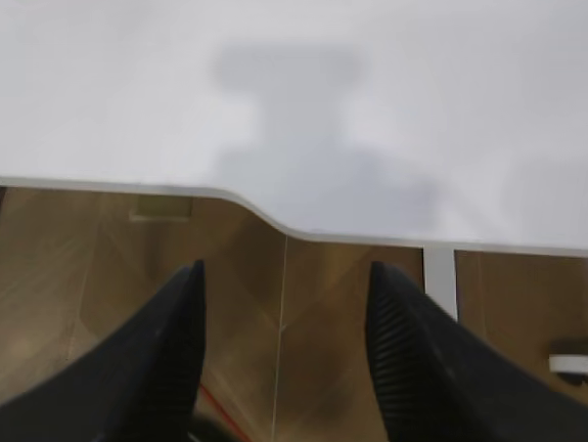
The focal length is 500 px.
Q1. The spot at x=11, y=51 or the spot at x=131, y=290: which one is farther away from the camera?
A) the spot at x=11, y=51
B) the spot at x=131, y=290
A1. B) the spot at x=131, y=290

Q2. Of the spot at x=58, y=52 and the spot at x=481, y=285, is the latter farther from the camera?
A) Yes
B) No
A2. A) Yes

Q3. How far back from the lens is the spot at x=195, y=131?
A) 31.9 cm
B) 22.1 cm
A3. A) 31.9 cm

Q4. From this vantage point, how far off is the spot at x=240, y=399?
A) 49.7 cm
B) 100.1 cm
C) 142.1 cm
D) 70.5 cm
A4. B) 100.1 cm

